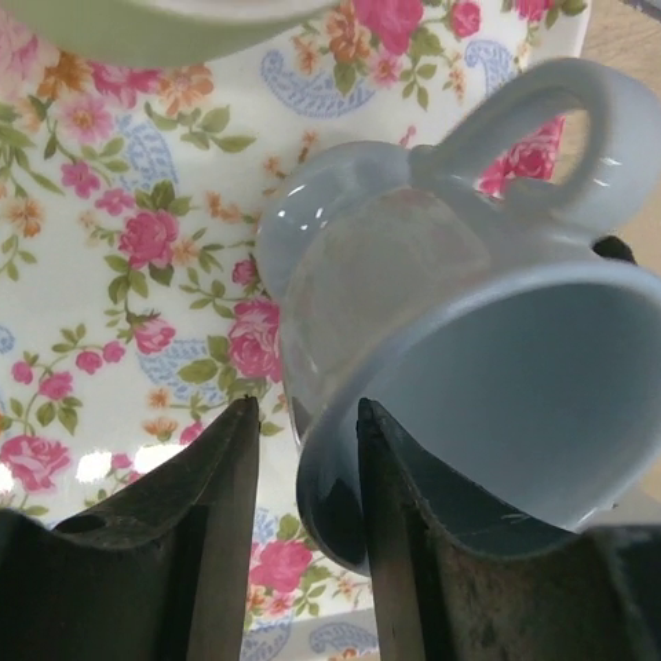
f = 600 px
gripper needs to avoid the mug at x=518, y=340 — move left or right?
=> left
If you had to move the floral tray at x=59, y=178 by hand to line it up with the gripper, which sideways direction in the image would you move it?
=> right
With respect to the picture, does the floral tray at x=59, y=178 head down or up to reach the mug at x=518, y=340?
=> down
